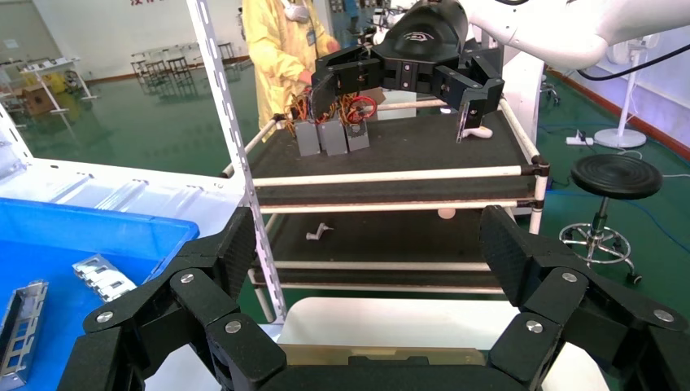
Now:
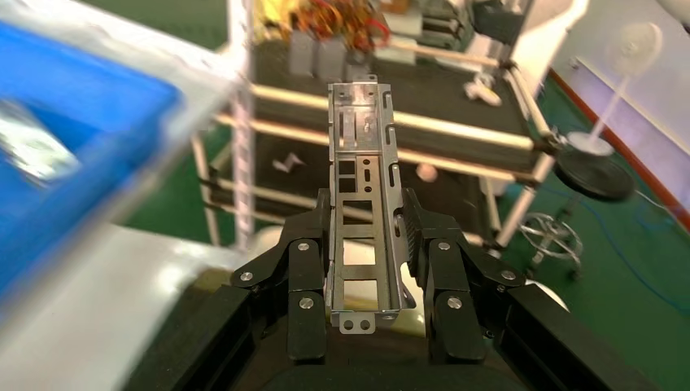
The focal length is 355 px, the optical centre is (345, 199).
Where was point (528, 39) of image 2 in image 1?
[511, 67]
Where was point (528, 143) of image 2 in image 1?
[518, 171]
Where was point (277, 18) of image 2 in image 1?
[282, 113]
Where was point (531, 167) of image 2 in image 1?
[532, 189]
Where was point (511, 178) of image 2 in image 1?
[515, 205]
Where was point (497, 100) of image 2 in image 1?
[488, 132]
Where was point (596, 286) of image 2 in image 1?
[664, 286]
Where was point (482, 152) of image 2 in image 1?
[480, 186]
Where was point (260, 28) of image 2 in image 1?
[272, 125]
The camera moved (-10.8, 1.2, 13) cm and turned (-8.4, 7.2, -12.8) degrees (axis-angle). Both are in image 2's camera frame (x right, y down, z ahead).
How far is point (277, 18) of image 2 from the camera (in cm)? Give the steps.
Match in image 1: (282, 113)
Lens distortion: small
With the camera's turn undone = (282, 113) rotated by (8.4, -7.2, 12.8) degrees = (259, 34)
Disparity in x = 259 - 277 = -18 px
Pixels from centre = 259 - 345 = -86 px
Depth = (focal length × move right - pixels from centre × move ahead) / disparity = (355 × (-10.8) - (-86) × 13) / (-18) = (-3834 - (-1118)) / (-18) = -2716 / (-18) = 150.9 cm
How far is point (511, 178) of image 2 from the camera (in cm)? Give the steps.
Match in image 1: (515, 205)
Lens distortion: small
With the camera's turn undone = (515, 205) rotated by (8.4, -7.2, 12.8) degrees = (464, 185)
Disparity in x = 464 - 511 = -47 px
Pixels from centre = 464 - 345 = 119 px
Depth = (focal length × move right - pixels from centre × move ahead) / disparity = (355 × (-10.8) - 119 × 13) / (-47) = (-3834 - 1547) / (-47) = -5381 / (-47) = 114.5 cm
